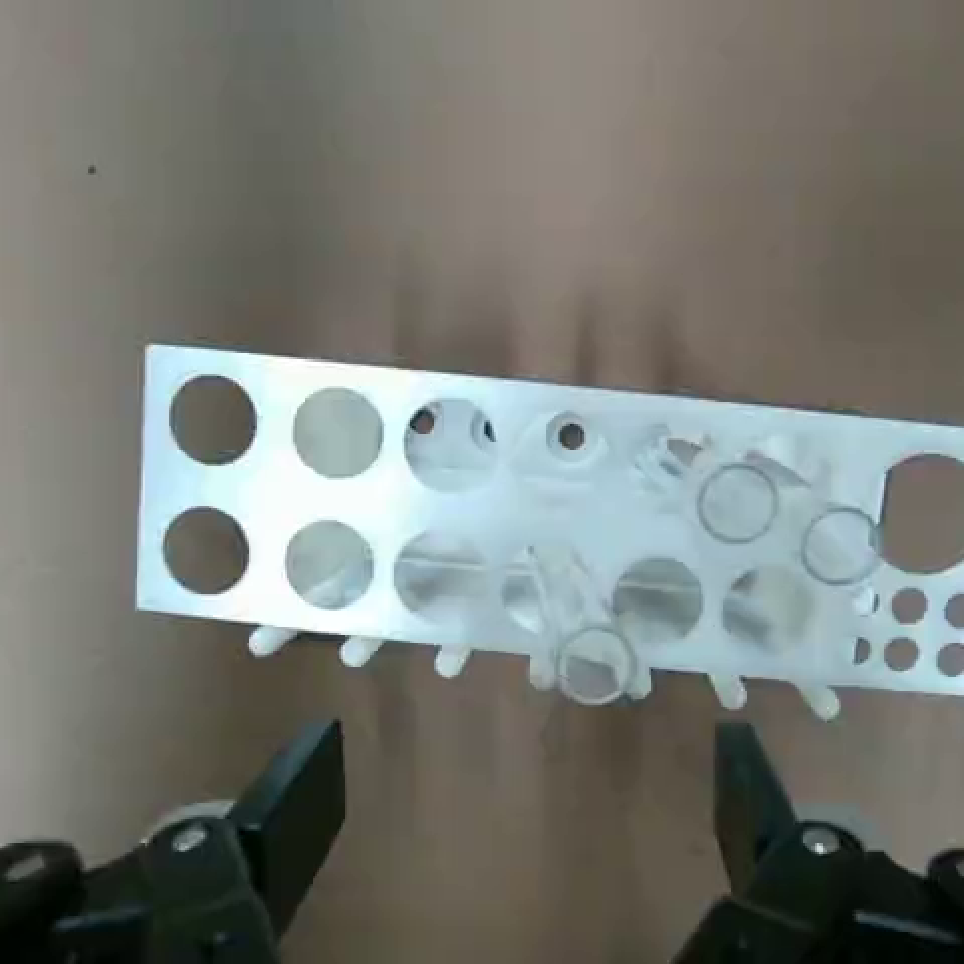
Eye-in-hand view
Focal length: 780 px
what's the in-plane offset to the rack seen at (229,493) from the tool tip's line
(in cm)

Left by 7.9 cm; up by 4.5 cm

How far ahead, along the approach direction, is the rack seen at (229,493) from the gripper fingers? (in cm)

4.5 cm

